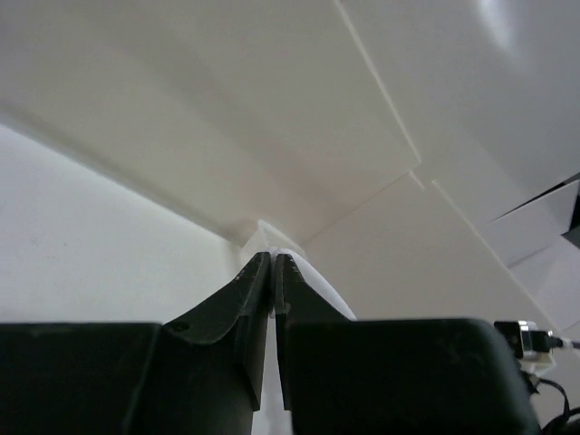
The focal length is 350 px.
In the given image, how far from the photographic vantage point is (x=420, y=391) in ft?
0.096

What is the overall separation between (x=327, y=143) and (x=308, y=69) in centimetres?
20.2

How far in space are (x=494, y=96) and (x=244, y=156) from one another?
2.172 feet

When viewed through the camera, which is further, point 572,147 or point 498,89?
point 572,147

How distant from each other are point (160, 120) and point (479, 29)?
2.265 ft

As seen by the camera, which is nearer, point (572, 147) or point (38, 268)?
point (38, 268)

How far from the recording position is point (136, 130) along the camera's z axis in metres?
0.671

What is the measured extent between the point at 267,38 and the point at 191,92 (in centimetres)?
16.7

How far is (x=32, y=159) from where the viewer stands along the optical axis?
56.8 centimetres

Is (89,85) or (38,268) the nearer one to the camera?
(38,268)

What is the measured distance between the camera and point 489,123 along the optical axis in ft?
3.181

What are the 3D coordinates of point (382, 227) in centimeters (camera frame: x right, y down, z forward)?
(28.5, 1.3, 100.9)

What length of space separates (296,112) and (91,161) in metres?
0.424

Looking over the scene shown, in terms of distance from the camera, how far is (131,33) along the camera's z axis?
0.546m

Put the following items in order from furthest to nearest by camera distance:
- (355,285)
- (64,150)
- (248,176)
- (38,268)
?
1. (355,285)
2. (248,176)
3. (64,150)
4. (38,268)

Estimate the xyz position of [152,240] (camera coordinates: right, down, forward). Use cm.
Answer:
(-26.0, 3.6, 70.3)

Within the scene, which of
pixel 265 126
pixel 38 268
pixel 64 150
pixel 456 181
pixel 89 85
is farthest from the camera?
pixel 456 181

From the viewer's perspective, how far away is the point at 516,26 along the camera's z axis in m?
0.770

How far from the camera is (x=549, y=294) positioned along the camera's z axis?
1579 mm

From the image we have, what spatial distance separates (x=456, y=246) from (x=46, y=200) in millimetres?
875

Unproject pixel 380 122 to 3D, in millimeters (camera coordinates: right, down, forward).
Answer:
(231, -238, 841)

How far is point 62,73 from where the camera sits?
0.561m

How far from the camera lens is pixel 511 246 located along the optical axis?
63.27 inches
